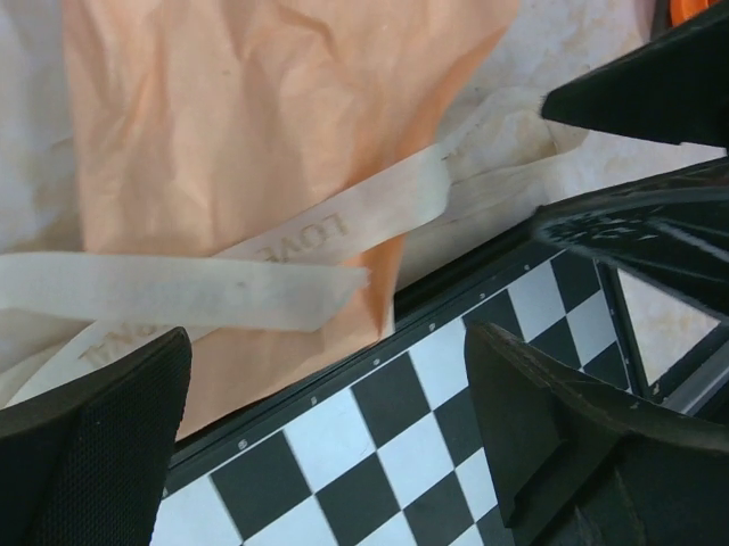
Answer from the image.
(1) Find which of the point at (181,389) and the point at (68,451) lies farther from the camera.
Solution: point at (181,389)
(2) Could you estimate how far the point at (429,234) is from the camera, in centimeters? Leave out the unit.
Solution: 29.4
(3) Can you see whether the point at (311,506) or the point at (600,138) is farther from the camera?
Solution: point at (600,138)
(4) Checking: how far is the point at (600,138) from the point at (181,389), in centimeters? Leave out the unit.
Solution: 34.7
